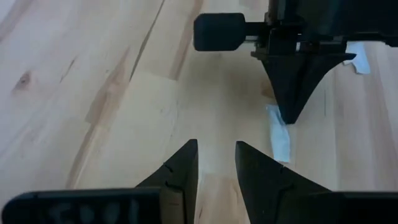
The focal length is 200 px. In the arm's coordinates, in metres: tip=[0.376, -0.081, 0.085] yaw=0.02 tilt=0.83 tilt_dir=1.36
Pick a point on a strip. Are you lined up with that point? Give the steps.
Strip: at (279, 136)
Spot straight below the gripper: (193, 172)
Error right in the image ≈ 0.087 m
Error up in the image ≈ 0.037 m
Image right, in the arm's axes = (cos(yaw), sin(yaw)) = (cos(0.02), sin(0.02)) = (1.000, 0.020)
Image up, in the arm's axes = (-sin(yaw), cos(yaw)) = (-0.020, 1.000)
Move = error right * image right + error up * image up = 0.087 * (1.000, 0.020) + 0.037 * (-0.020, 1.000) = (0.086, 0.039) m
Target = tip + move = (0.376, -0.081) + (0.086, 0.039) = (0.462, -0.042) m
Distance to move = sqrt(0.086^2 + 0.039^2) = 0.094 m
Lined up (within 0.02 m)? 0.094 >= 0.02, so no
